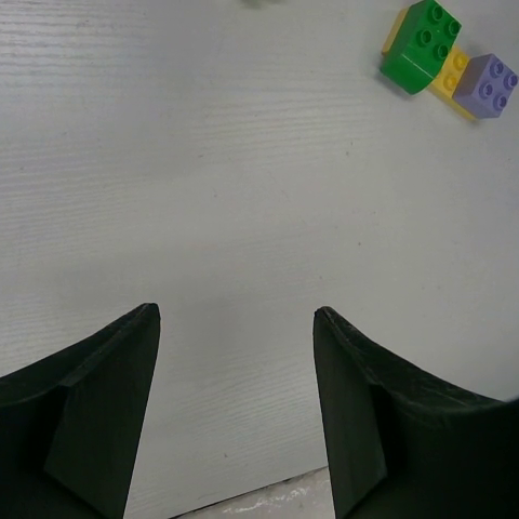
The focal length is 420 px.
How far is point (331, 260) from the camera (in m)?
0.32
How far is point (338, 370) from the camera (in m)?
0.10
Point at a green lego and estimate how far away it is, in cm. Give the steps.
Location: (429, 29)
Opposite edges: (397, 34), (444, 58)
Apparent size = sqrt((444 - 397)^2 + (58 - 34)^2) = 53 px
Real size: about 3.4 cm
Distance from the camera = focal length * real size / apparent size = 420 * 3.4 / 53 = 26.9 cm
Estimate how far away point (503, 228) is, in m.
0.37
